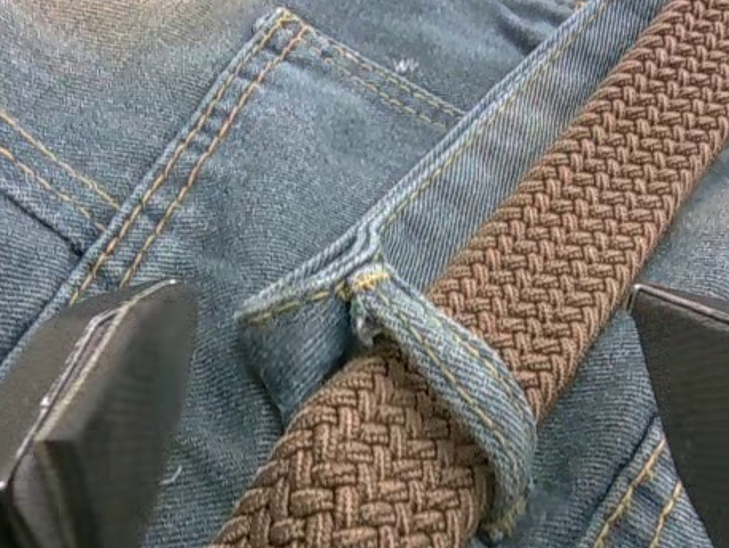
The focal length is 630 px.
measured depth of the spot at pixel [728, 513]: 2.9 inches
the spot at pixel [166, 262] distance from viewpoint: 4.8 inches
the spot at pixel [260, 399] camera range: 4.5 inches
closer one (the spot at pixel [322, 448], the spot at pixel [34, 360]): the spot at pixel [34, 360]
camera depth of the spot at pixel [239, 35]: 6.0 inches
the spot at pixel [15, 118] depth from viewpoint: 4.9 inches
